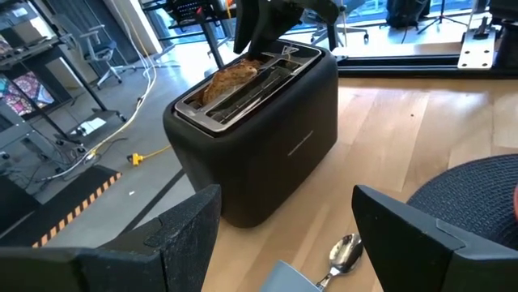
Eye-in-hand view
The dark placemat at (466, 197) would vanish from the frame earliest under a pan in which direction, left or right?
left

If the wrist turned the camera toward the dark placemat at (466, 197), would it be turning right or left?
right

